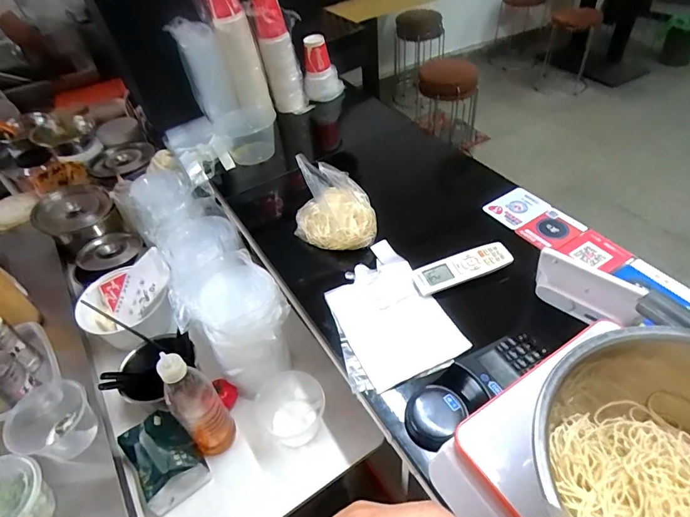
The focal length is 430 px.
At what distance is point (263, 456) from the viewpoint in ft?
2.24

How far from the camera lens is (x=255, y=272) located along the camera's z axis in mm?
678

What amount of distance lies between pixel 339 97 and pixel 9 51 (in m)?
1.45

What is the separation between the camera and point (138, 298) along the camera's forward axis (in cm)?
83.6

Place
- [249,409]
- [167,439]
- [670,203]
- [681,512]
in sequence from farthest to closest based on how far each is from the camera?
[670,203] → [249,409] → [167,439] → [681,512]

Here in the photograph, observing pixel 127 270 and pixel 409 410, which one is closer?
pixel 409 410

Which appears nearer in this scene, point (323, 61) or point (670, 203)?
point (323, 61)

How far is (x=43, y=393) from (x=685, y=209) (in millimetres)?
2304

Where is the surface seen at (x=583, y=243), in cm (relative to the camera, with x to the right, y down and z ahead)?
(41.0, -2.5, 74.4)

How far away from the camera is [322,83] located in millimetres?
1177

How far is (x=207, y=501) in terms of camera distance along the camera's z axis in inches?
26.21

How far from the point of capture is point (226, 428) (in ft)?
2.21

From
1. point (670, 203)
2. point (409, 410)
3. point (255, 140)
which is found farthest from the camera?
point (670, 203)

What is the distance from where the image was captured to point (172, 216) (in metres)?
0.84

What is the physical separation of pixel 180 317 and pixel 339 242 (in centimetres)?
28.8

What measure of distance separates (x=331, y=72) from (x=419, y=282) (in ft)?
2.42

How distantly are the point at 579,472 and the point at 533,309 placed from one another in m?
0.37

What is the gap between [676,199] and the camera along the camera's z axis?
1889 mm

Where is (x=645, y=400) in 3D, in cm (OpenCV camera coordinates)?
(29.8, 14.1, 42.9)

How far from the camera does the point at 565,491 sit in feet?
1.25

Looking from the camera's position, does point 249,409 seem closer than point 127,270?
Yes

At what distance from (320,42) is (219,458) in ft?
3.40

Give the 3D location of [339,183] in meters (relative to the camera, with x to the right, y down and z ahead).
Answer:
(-0.009, -0.130, 0.748)
